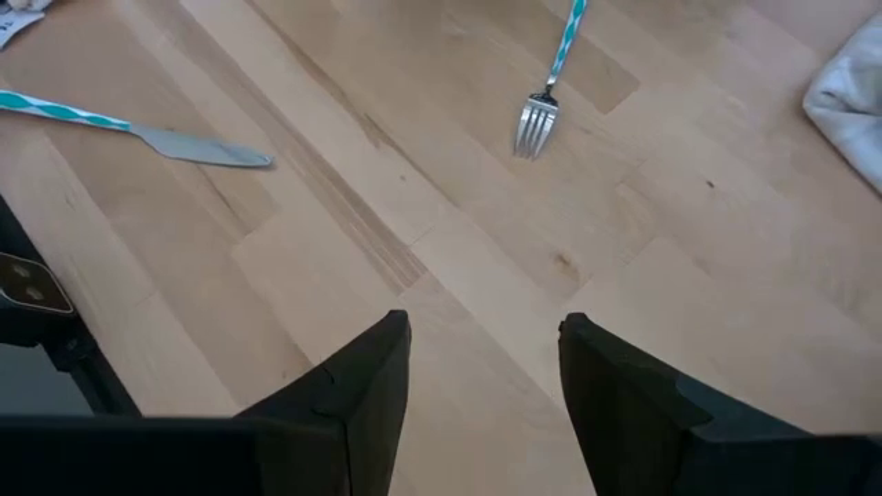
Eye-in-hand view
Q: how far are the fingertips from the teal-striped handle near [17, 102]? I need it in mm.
404 mm

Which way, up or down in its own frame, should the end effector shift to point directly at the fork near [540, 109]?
up

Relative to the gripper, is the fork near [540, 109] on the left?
no

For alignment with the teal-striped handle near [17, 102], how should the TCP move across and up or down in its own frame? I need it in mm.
321 mm to the left, then 44 mm up

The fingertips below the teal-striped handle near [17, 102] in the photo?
yes

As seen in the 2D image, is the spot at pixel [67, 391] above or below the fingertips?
below

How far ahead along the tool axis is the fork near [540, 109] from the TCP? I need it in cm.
24.7 cm

